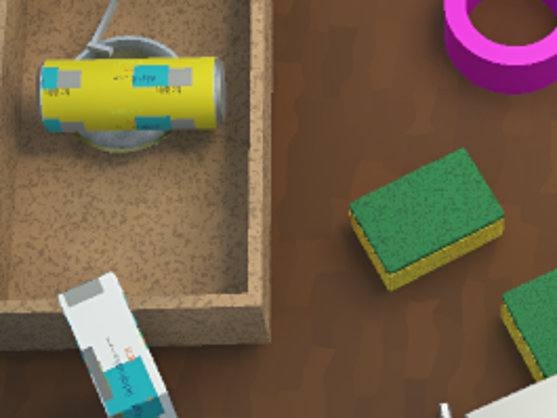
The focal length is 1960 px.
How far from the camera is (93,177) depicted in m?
1.500

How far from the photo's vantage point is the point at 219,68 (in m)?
1.450

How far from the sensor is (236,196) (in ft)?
4.873

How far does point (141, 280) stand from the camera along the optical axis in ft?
4.801

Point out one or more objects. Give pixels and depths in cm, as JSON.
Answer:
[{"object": "can", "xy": [131, 95], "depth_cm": 144.3}]

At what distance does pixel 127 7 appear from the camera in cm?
155.9

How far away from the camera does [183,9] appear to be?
155.4 cm
